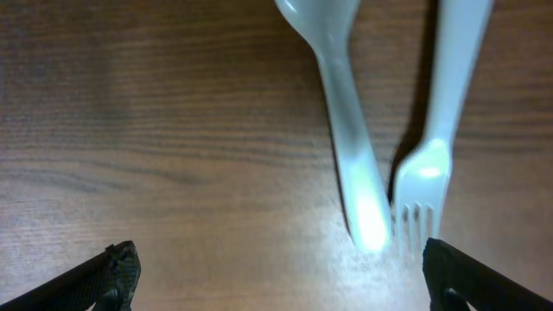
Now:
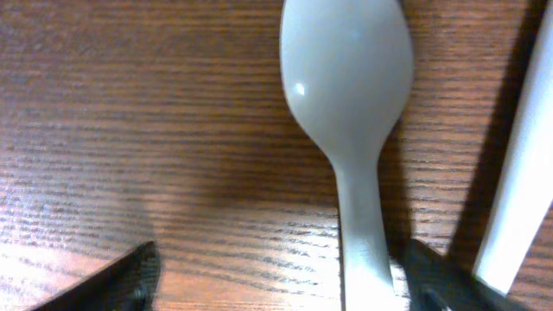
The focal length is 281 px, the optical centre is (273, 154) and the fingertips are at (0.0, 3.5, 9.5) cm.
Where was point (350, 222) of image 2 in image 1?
[333, 99]
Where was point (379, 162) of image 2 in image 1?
[348, 47]
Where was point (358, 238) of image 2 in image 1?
[341, 114]
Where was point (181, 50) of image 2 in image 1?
out of view
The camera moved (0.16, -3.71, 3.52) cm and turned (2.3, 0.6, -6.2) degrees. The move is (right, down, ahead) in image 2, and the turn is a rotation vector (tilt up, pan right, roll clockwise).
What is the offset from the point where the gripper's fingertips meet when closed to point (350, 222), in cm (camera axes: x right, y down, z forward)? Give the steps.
Same point in image 1: (333, 99)
Lens distortion: small
With the camera's turn undone = (333, 99) rotated by (-2.3, -0.6, 6.2) degrees = (334, 117)
Parallax in y = 117 − 222 = -105 px
Pixels from centre = 117 − 154 = -37 px
Depth = (focal length × move down − pixels from centre × move ahead) / parallax = (281 × (-3.71) − (-37) × 3.52) / (-105) = (-1042.51 − (-130.24)) / (-105) = -912.27 / (-105) = 8.7 cm
Right of the camera = (x − centre x) × depth / focal length = (350 − 273) × 8.7 / 281 = 2.4 cm
Down from the camera = (y − centre y) × depth / focal length = (222 − 154) × 8.7 / 281 = 2.1 cm
Offset = (right, down, depth) − fingertips = (2.4, 2.1, 8.7) − (0.0, 3.5, 9.5) = (2.4, -1.4, -0.8) cm
Between the fingers? maybe
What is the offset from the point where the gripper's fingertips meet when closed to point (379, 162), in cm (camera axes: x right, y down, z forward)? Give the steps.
Same point in image 1: (348, 47)
Lens distortion: small
With the camera's turn undone = (348, 47) rotated by (-2.3, -0.6, 6.2) degrees = (354, 68)
Parallax in y = 68 − 162 = -94 px
Pixels from centre = 68 − 154 = -86 px
Depth = (focal length × move down − pixels from centre × move ahead) / parallax = (281 × (-3.71) − (-86) × 3.52) / (-94) = (-1042.51 − (-302.72)) / (-94) = -739.79 / (-94) = 7.9 cm
Right of the camera = (x − centre x) × depth / focal length = (379 − 273) × 7.9 / 281 = 3.0 cm
Down from the camera = (y − centre y) × depth / focal length = (162 − 154) × 7.9 / 281 = 0.2 cm
Offset = (right, down, depth) − fingertips = (3.0, 0.2, 7.9) − (0.0, 3.5, 9.5) = (3.0, -3.3, -1.6) cm
Between the fingers? no
